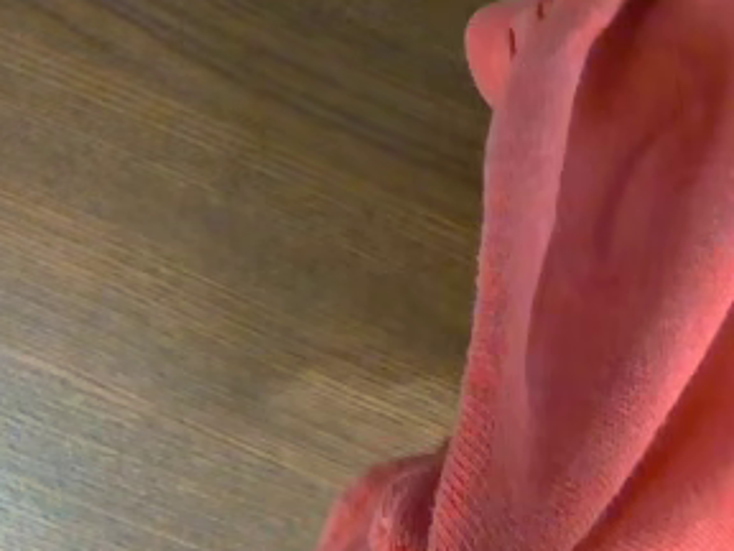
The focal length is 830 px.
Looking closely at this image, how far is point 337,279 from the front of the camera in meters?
0.267

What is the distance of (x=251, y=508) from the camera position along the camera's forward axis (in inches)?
10.48

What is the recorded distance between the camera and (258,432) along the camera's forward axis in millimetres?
267

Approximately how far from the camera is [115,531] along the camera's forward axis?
268 millimetres

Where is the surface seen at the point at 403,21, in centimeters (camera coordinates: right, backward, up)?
(1.2, -26.9, 8.1)

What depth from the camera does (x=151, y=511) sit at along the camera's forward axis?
268mm

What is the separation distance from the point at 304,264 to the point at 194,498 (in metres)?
0.083

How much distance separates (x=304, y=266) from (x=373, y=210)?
0.028m

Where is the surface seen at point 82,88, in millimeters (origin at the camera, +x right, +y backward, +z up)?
(-89, -273, 59)

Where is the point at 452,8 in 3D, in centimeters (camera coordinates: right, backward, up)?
(2.8, -26.8, 8.5)

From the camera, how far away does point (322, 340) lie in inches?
10.50

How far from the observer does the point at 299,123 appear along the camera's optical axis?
10.60 inches

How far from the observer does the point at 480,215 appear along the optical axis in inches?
10.46

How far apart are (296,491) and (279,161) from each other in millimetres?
105

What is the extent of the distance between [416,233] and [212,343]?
74 millimetres

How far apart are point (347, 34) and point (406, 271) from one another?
0.255ft

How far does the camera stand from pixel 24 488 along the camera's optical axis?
27.0cm

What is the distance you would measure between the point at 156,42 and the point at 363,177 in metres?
0.078
